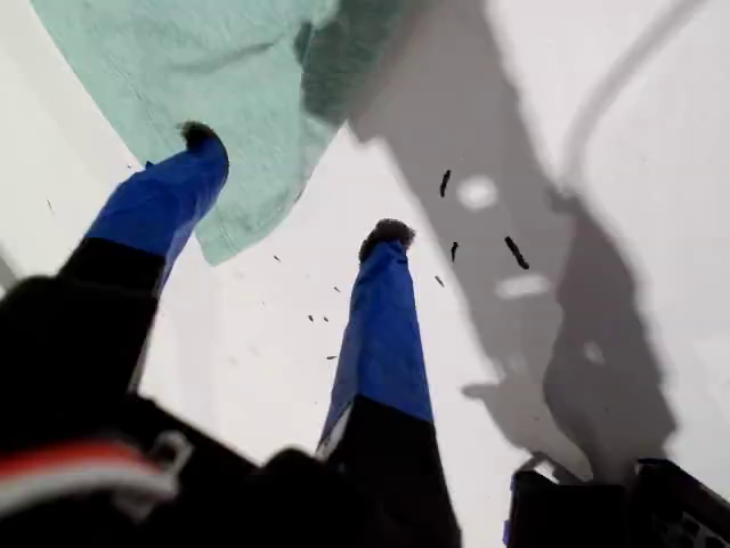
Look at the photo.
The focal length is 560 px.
[request] How far does the camera sit from the point at <510, 201> in inches?
[reply] 7.6 inches
[request] How far does the camera sit from the point at <660, 346> in inches?
[reply] 7.9 inches
[request] How far does the camera sit from the point at <718, 159> in inches?
[reply] 6.3 inches
[request] How far does the camera sit from the point at <464, 419> in inches?
[reply] 10.3 inches
[request] How far does the camera sit from the point at <330, 106> in inches?
[reply] 8.0 inches
[request] How far does the camera sit from the point at <727, 402> in inches?
[reply] 7.9 inches
[request] Say the depth of the point at <673, 419>. (in inches)
[reply] 8.5 inches
